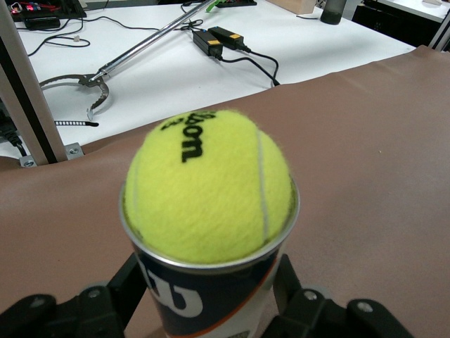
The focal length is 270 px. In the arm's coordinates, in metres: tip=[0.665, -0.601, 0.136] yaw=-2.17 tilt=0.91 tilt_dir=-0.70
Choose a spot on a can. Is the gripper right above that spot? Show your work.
Can: pixel (204, 289)
Spot straight below the gripper: (210, 275)
Offset right in the picture ≈ -0.004 m
Offset up in the picture ≈ -0.034 m
Picture right, in the arm's axes = (cos(yaw), sin(yaw)) = (cos(-2.17), sin(-2.17)) = (-0.564, -0.826)
Picture up, in the arm's axes = (-sin(yaw), cos(yaw)) = (0.826, -0.564)
Move = offset right · picture right + offset up · picture up = -0.004 · (-0.564, -0.826) + (-0.034) · (0.826, -0.564) = (-0.026, 0.022) m
Goal = tip + move = (0.665, -0.601) + (-0.026, 0.022) = (0.639, -0.579) m
Distance to move = √((-0.026)² + 0.022²) = 0.034 m
Lined up (within 0.02 m)? 0.034 ≥ 0.02, so no
